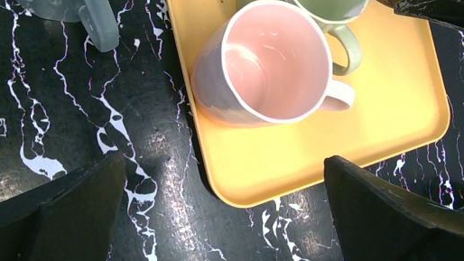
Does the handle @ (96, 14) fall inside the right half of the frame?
no
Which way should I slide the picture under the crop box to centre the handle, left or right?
right
